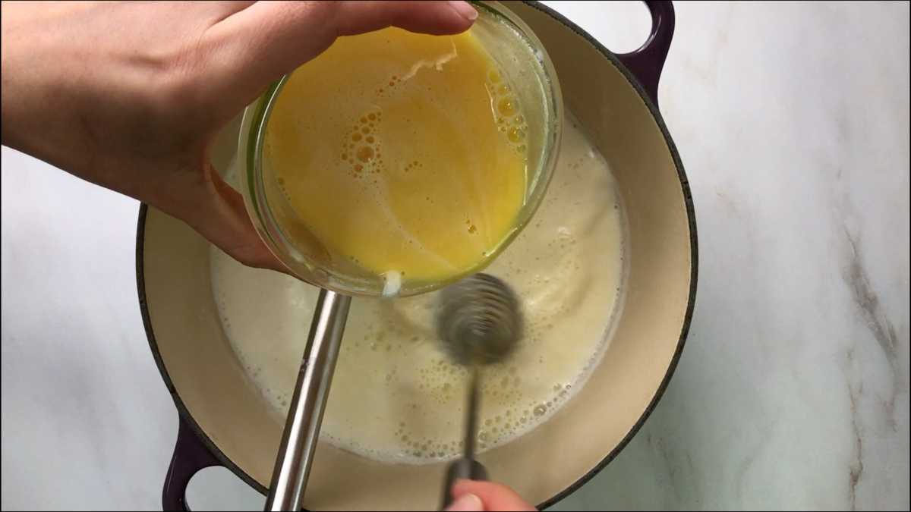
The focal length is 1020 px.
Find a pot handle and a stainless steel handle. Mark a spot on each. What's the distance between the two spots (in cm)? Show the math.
Pot handle: at (184, 467), depth ≈ 49.5 cm
Stainless steel handle: at (309, 403), depth ≈ 48.1 cm
Offset in the image plane ≈ 7.1 cm
Depth offset = 49.5 - 48.1 = 1.4 cm
Total distance = √(offset in the image plane² + depth offset²) = √(7.1² + 1.4²) = 7.2 cm
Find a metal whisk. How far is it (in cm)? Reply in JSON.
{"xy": [477, 347], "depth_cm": 55.2}
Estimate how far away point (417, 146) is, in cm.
44.9
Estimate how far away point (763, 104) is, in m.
0.589
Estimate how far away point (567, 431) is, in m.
0.549
